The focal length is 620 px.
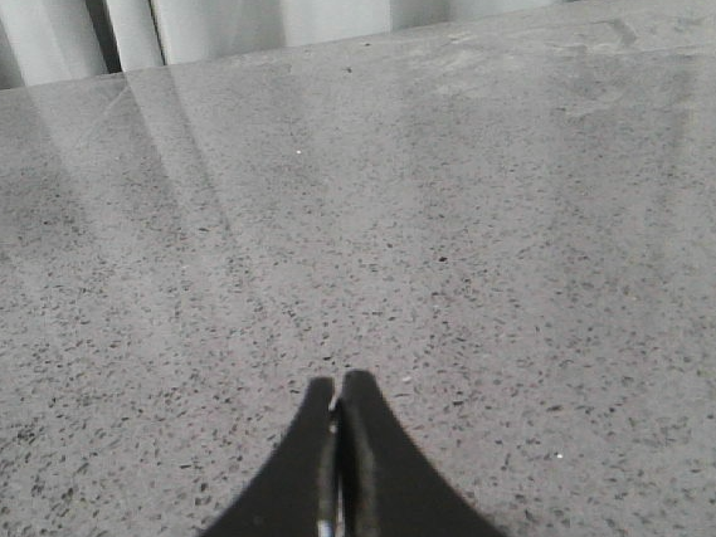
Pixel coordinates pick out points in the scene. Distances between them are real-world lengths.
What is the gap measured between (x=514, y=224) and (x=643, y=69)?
21.8 centimetres

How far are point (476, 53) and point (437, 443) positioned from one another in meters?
0.402

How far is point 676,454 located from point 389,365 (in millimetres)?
88

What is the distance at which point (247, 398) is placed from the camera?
210mm

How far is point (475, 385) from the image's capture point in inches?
7.96

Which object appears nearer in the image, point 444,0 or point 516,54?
point 516,54

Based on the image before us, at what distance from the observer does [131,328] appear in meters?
0.251

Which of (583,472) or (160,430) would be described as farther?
(160,430)

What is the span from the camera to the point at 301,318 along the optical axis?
0.243 metres

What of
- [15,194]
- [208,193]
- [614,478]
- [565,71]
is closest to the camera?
[614,478]

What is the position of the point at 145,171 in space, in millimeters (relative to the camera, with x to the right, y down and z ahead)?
(-135, -62, 390)

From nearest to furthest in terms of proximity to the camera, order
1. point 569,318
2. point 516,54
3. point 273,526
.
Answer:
point 273,526, point 569,318, point 516,54

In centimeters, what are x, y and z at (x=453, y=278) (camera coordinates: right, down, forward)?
(3.9, 0.4, 25.2)

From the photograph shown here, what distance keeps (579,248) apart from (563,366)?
7.2cm

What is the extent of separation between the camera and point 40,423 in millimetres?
212

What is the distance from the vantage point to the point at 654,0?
22.37 inches

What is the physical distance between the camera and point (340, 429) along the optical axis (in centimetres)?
9.2

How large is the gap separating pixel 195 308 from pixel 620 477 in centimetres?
16.7

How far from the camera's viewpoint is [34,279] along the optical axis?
0.963 feet

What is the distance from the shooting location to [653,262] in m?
0.245

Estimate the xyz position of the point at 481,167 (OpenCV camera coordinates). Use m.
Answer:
(0.066, -0.054, 0.333)

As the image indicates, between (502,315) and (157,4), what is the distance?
1.645ft
